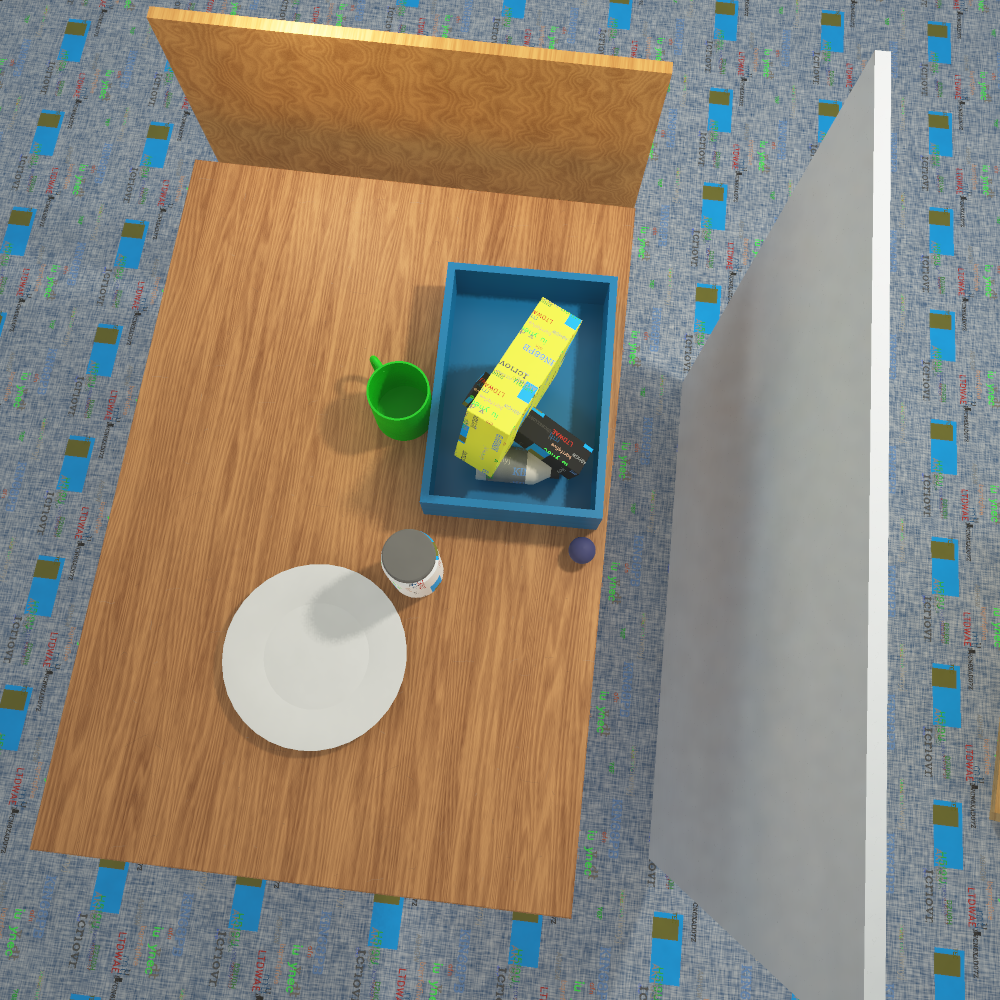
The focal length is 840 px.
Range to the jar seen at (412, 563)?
Approximately 1.10 m.
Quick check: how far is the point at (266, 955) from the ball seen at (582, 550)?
Roughly 1.21 m.
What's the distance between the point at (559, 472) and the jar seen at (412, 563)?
Roughly 0.27 m in a straight line.
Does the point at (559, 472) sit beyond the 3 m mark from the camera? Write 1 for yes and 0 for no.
0
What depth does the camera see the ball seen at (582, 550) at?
The depth is 1.21 m.
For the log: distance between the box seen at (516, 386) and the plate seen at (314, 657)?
Roughly 0.49 m.
